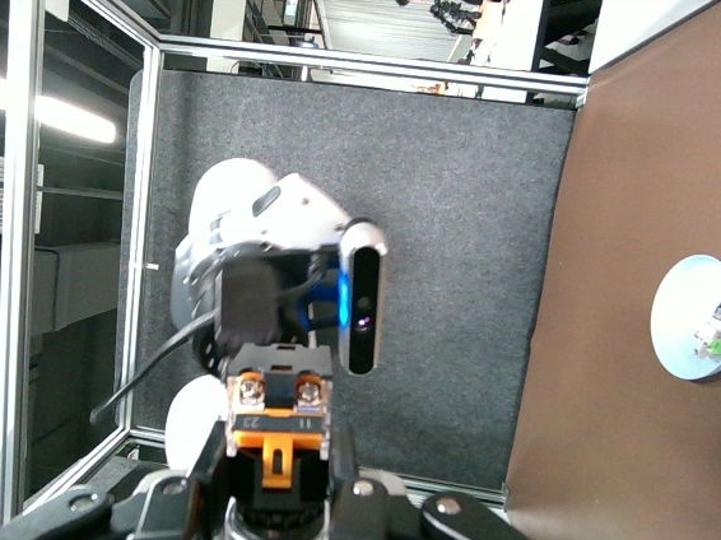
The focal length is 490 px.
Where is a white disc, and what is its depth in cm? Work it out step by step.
Pixel: (688, 296)
Edges: (685, 259), (685, 378)
Apparent span = 378 - 259 = 119 px
Actual span: about 18.2 cm
Distance from the camera = focal length * actual span / apparent span = 490 * 18.2 / 119 = 74.9 cm
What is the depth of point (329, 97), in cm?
142.7
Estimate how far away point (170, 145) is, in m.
1.505
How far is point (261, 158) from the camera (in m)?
1.469
